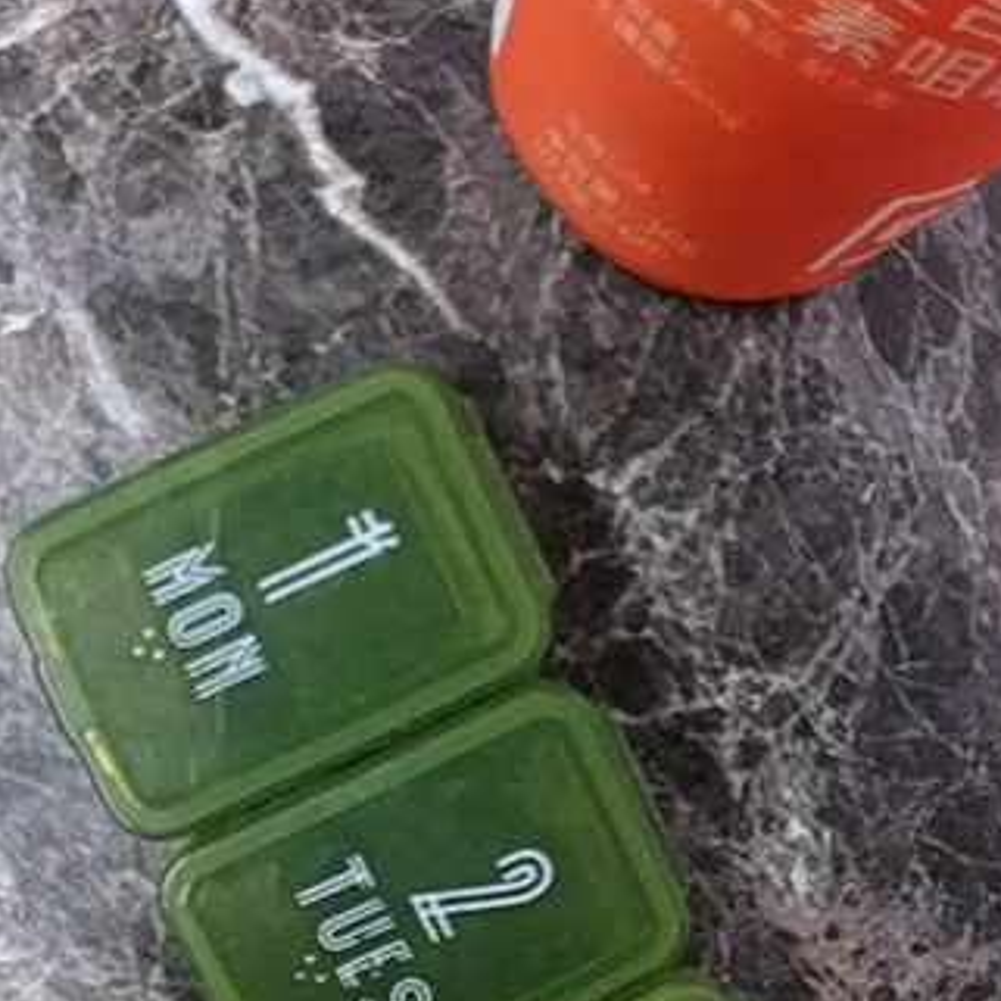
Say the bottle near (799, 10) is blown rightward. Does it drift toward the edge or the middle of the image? the edge
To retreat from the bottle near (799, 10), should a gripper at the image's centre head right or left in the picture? left
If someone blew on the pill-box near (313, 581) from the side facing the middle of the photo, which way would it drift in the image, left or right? left
